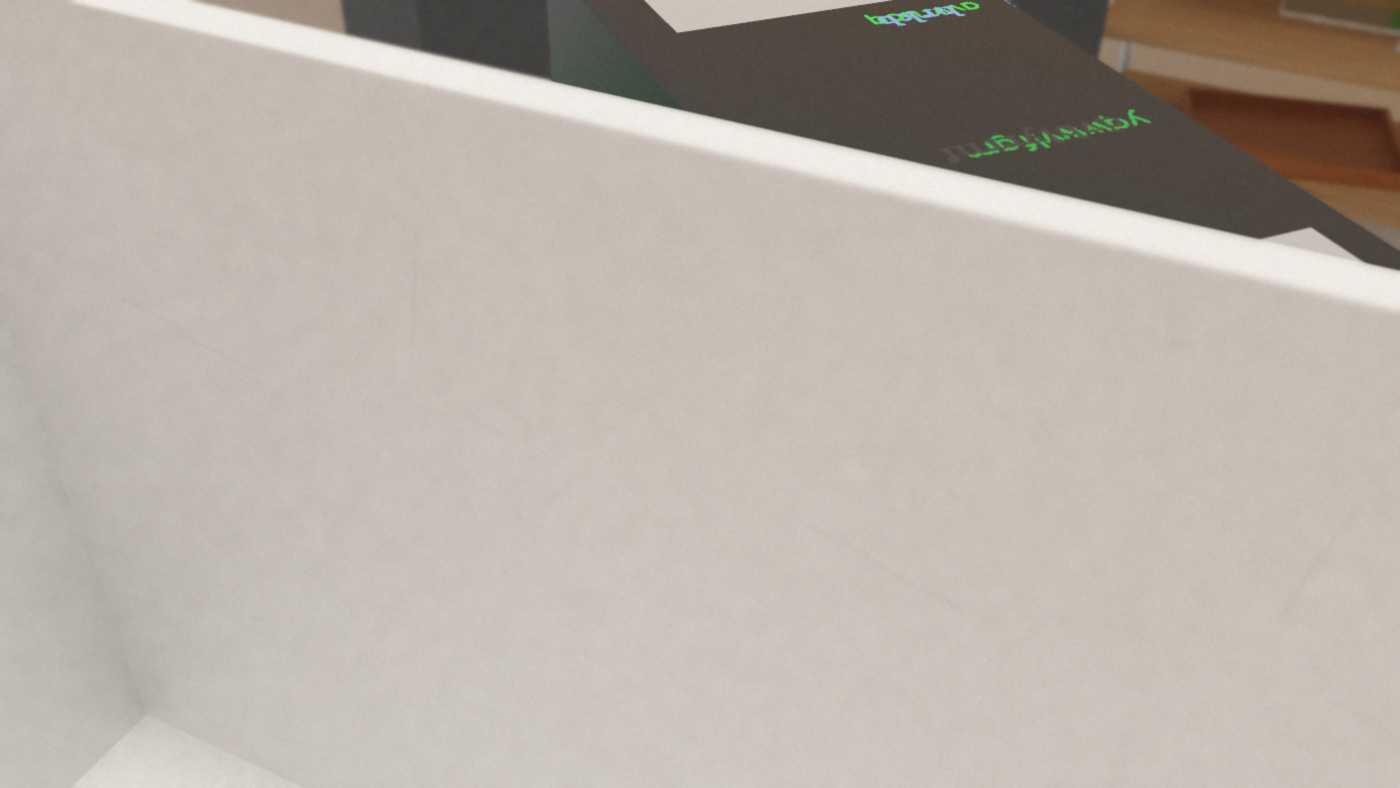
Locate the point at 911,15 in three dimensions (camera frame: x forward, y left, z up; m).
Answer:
(0.257, -0.040, 0.071)

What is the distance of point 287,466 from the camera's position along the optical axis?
0.154 metres

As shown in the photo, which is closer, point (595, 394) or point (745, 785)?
point (595, 394)

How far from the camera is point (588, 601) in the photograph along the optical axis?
14.3 centimetres

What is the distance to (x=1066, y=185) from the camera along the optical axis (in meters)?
0.203

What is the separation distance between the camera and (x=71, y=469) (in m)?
0.177

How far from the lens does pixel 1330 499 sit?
9.7 cm

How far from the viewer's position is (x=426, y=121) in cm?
11.6

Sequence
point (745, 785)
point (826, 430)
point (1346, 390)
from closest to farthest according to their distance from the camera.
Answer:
point (1346, 390) → point (826, 430) → point (745, 785)

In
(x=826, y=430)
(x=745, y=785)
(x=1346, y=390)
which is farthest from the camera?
(x=745, y=785)

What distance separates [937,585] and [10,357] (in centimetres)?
11.7

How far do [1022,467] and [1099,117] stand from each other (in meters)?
0.131

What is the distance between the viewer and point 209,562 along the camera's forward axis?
0.174 m

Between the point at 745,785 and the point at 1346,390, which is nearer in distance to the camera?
the point at 1346,390

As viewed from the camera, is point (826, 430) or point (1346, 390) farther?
point (826, 430)

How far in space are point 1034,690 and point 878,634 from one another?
0.015m

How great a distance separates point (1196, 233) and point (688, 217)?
3.8 centimetres

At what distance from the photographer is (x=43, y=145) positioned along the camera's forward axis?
0.465ft

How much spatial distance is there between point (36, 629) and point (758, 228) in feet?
0.422

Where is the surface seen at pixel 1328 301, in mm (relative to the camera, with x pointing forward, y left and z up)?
(89, -41, 6)

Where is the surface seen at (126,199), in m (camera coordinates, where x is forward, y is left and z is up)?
(0.140, 0.059, 0.020)

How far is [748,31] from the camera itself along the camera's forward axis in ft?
0.819

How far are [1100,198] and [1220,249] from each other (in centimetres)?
11.1
